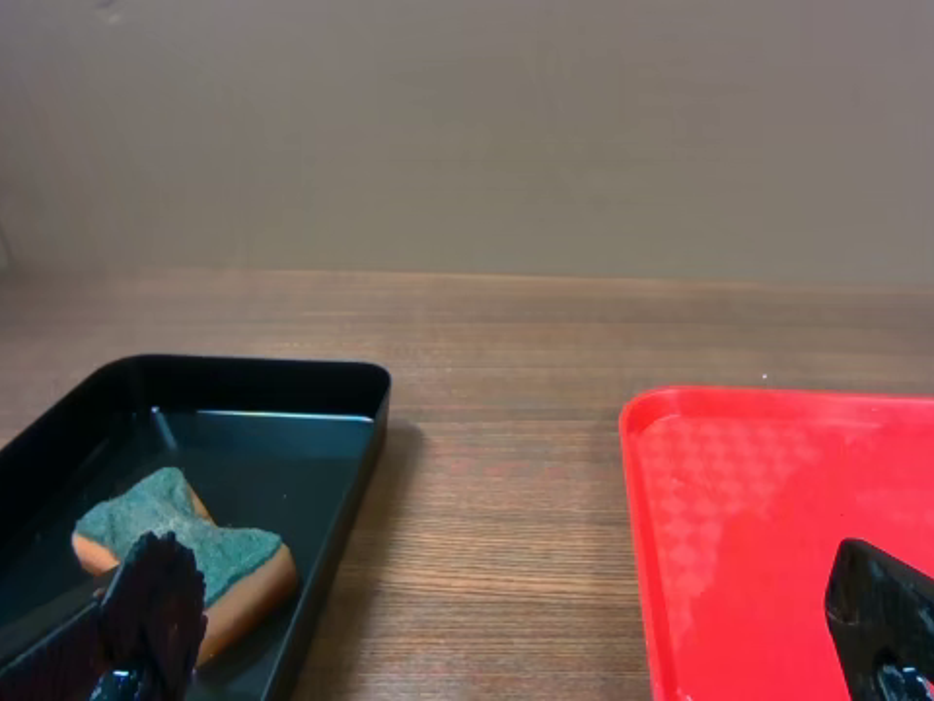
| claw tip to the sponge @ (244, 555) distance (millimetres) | 215 |
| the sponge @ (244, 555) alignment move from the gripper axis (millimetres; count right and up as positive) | -115, -125 |
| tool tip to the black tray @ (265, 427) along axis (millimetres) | 263 |
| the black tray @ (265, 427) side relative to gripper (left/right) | left |
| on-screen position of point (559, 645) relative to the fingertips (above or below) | below |
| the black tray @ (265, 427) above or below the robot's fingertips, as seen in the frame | above |
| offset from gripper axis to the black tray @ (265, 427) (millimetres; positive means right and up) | -156, -144 |
